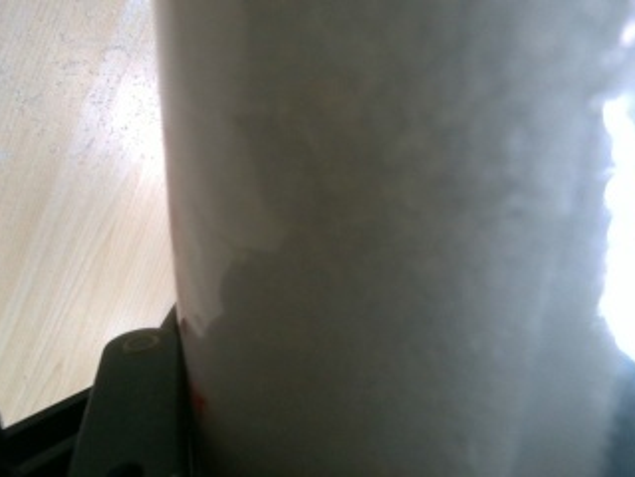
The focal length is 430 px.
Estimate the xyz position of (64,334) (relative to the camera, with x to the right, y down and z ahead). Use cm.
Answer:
(-16.2, 6.2, 27.1)

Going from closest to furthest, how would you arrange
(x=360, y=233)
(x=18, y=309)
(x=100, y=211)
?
1. (x=360, y=233)
2. (x=18, y=309)
3. (x=100, y=211)

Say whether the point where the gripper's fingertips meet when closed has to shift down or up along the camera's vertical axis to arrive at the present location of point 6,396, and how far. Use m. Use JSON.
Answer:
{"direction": "down", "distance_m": 0.084}

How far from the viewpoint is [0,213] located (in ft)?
0.620

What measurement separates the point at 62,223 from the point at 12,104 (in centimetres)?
7.4

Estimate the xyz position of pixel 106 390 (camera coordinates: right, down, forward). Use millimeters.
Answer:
(-31, 22, 62)

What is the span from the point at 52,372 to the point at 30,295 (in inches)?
2.95

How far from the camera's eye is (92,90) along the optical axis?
0.214 meters

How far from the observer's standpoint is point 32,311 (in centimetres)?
23.4

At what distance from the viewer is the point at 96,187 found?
9.69 inches

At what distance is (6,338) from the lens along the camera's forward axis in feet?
0.731

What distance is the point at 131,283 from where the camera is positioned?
33.0 centimetres

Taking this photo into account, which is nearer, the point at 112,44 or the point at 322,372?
the point at 322,372

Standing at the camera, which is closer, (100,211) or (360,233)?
(360,233)

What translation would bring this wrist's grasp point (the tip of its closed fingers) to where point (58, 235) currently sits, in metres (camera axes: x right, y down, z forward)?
(-0.147, -0.008, 0.118)

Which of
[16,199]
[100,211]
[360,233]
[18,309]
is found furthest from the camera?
[100,211]

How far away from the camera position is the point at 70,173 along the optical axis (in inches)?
8.71

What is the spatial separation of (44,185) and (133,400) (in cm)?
18.9

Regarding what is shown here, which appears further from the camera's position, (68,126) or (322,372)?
(68,126)

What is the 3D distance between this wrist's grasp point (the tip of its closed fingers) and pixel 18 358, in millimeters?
223

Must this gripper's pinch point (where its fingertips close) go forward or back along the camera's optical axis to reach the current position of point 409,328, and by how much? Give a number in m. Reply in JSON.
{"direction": "back", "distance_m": 0.056}

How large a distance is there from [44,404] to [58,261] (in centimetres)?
11.2

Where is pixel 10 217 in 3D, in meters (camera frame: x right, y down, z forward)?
(-0.142, -0.010, 0.195)

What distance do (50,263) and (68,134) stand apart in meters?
0.073

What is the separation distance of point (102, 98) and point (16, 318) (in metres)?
0.125

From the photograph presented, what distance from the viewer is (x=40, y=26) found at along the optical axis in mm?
173

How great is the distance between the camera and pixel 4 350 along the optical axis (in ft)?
0.739
